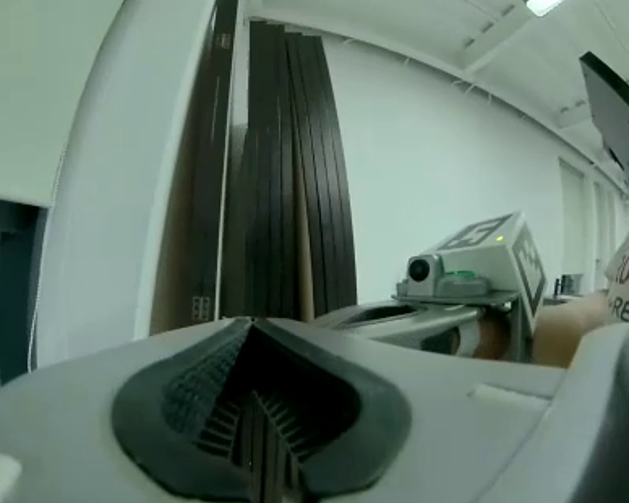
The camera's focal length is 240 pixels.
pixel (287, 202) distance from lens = 62.8 centimeters
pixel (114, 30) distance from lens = 30.4 centimeters
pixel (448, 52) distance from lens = 172.8 centimeters
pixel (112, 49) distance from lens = 31.3 centimeters
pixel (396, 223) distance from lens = 174.3 centimeters
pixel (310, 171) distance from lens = 64.6 centimeters
